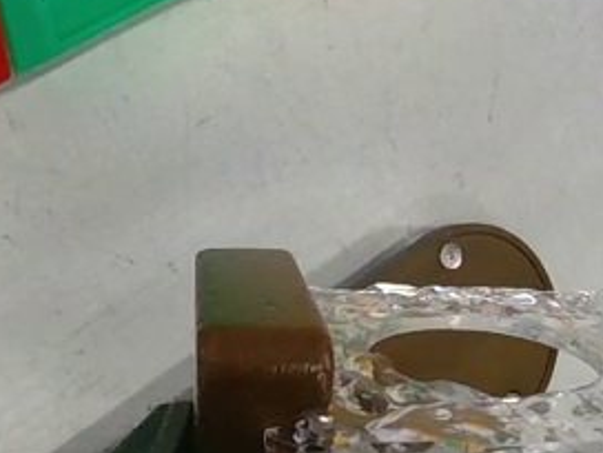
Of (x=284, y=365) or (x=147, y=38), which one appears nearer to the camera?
(x=284, y=365)

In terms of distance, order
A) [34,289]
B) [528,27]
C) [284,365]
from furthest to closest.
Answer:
1. [528,27]
2. [34,289]
3. [284,365]

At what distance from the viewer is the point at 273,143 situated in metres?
0.37

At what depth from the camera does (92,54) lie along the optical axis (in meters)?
0.34

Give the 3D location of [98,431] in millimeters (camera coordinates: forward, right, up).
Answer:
(331, -79, -80)

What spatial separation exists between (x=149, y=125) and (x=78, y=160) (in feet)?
0.10

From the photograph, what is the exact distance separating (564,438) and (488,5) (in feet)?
1.12

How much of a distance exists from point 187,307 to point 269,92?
0.314 ft

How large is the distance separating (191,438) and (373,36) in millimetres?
293

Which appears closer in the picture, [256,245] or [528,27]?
[256,245]

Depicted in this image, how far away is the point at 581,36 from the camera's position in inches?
18.00

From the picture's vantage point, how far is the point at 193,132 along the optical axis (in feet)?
1.16

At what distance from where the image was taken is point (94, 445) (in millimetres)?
330

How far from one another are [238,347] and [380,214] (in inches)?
11.13

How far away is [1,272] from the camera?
31.6 cm

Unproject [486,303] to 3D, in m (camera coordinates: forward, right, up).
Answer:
(0.174, 0.037, -0.015)

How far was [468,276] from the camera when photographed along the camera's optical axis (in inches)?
15.10

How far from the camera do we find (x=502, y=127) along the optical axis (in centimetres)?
43.1

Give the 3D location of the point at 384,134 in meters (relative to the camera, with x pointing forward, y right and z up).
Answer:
(0.398, 0.037, 0.040)

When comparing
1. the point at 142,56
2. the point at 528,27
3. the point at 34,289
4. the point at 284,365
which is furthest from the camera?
the point at 528,27

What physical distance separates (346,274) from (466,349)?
63 mm

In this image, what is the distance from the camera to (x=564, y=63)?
0.45 metres

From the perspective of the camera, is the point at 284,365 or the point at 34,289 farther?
the point at 34,289
